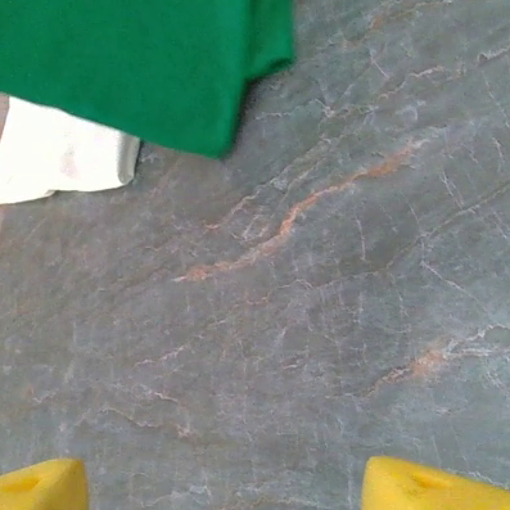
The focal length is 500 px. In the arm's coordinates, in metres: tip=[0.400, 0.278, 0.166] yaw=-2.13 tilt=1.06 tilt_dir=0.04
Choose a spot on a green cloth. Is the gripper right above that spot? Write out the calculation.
Green cloth: at (156, 64)
Spot straight below the gripper: (492, 477)
Offset right in the image ≈ -0.122 m
Offset up in the image ≈ 0.228 m
Image right, in the arm's axes = (cos(yaw), sin(yaw)) = (cos(-2.13), sin(-2.13)) = (-0.531, -0.848)
Image up, in the arm's axes = (-sin(yaw), cos(yaw)) = (0.848, -0.531)
Move = offset right × image right + offset up × image up = -0.122 × (-0.531, -0.848) + 0.228 × (0.848, -0.531) = (0.258, -0.018) m
New position = tip + move = (0.400, 0.278) + (0.258, -0.018) = (0.658, 0.260) m
Length of the move = √(0.258² + (-0.018)²) = 0.259 m
Lined up (within 0.02 m)? 0.259 ≥ 0.02, so no
